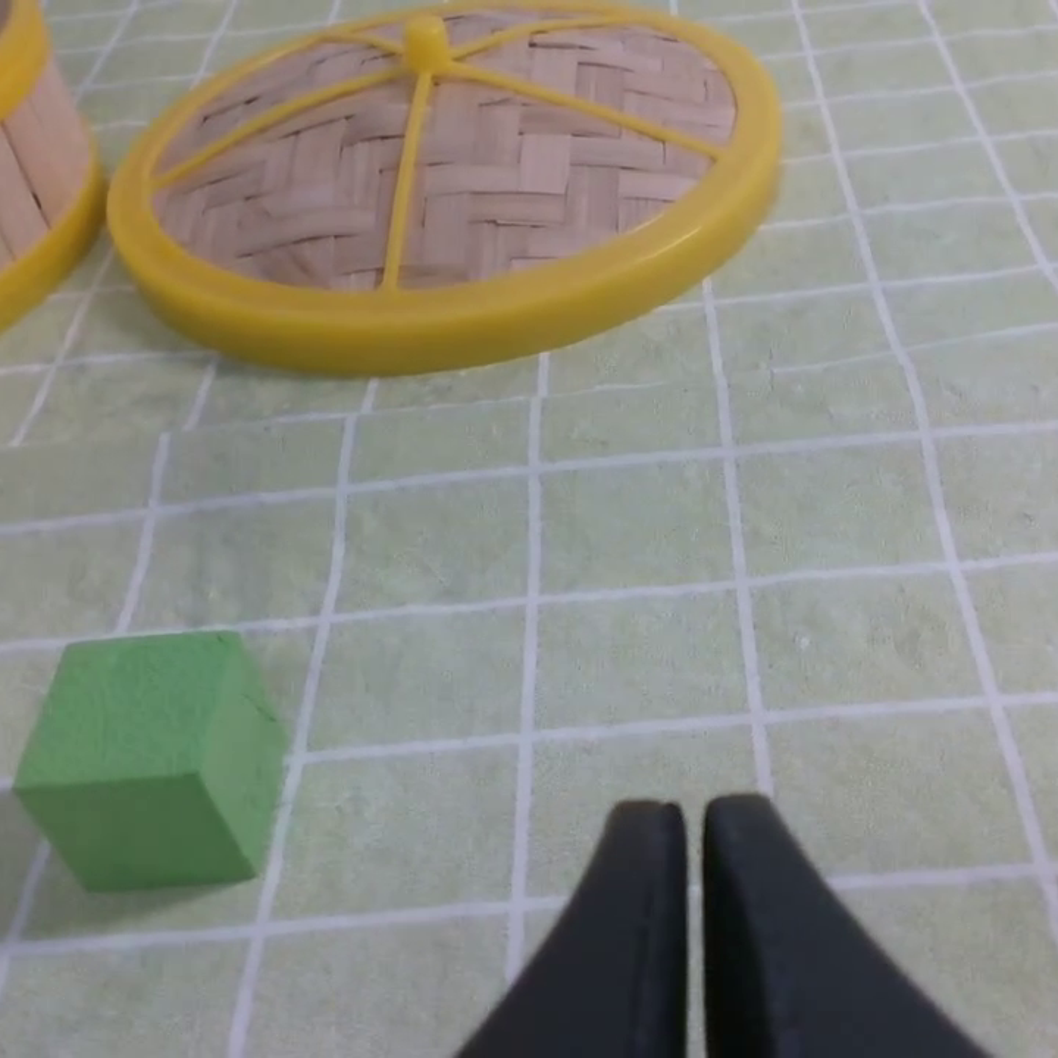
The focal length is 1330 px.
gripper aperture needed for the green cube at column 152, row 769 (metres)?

The span of the green cube at column 152, row 769 from edge to edge is 0.051 m.

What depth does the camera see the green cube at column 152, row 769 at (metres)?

Looking through the camera, the green cube at column 152, row 769 is about 0.240 m away.

